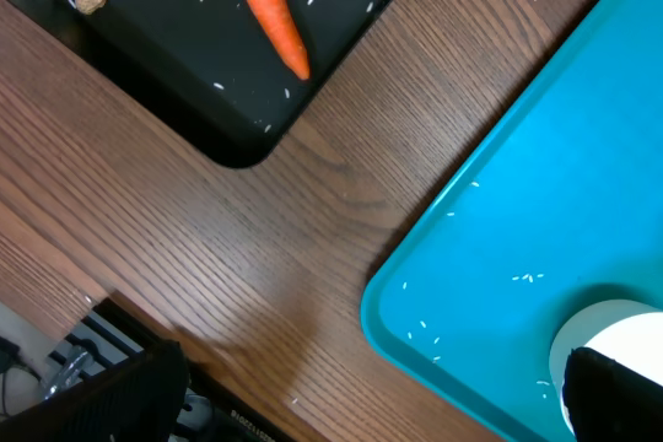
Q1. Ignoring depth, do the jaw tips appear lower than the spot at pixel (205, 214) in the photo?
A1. Yes.

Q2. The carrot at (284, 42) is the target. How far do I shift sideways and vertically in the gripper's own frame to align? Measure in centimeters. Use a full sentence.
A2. To line the gripper up with the carrot at (284, 42) in its own frame, it should move 5.7 centimeters left and 6.4 centimeters up.

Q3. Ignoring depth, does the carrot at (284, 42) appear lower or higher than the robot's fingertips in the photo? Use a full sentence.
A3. In the photo, the carrot at (284, 42) appears higher than the robot's fingertips.

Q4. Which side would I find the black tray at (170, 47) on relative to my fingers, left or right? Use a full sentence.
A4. The black tray at (170, 47) lies to the gripper's left.

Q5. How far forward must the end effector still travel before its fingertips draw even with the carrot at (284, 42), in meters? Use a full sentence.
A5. Moving straight along its axis, the tool tip reaches the level of the carrot at (284, 42) after 0.196 meters.

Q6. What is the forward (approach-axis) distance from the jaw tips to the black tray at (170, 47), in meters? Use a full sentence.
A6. The along-axis distance from the fingertips to the black tray at (170, 47) works out to 0.212 meters.

